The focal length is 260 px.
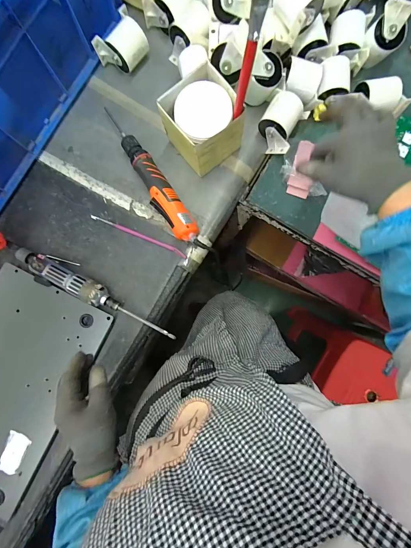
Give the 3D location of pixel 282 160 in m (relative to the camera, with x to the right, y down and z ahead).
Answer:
(0.154, -0.227, 0.514)

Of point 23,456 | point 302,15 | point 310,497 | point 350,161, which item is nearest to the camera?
point 310,497

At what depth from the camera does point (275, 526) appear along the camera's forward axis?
0.508ft

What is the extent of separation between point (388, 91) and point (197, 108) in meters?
0.373

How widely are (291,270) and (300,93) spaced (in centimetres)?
54.2

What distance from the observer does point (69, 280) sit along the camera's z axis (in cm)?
45.7

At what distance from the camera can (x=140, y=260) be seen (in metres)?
0.502

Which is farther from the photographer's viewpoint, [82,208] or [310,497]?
[82,208]

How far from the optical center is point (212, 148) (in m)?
0.438

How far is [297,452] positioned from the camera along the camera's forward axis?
0.180m

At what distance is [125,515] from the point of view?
0.649 feet

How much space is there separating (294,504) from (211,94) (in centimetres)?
51.1

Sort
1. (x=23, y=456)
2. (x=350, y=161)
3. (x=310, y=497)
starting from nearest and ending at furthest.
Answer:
1. (x=310, y=497)
2. (x=350, y=161)
3. (x=23, y=456)

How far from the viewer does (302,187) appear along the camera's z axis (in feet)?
1.661

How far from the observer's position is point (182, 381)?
1.202ft

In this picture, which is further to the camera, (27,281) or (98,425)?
(27,281)

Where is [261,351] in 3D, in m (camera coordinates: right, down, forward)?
(0.089, 0.122, 0.407)

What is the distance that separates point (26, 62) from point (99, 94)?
130 millimetres

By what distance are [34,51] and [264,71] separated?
0.386 metres

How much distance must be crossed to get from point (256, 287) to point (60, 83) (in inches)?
43.64

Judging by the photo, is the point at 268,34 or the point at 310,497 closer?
the point at 310,497

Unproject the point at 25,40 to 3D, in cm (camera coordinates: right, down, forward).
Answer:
(-27.9, -36.1, 39.5)

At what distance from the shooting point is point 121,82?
0.535 metres
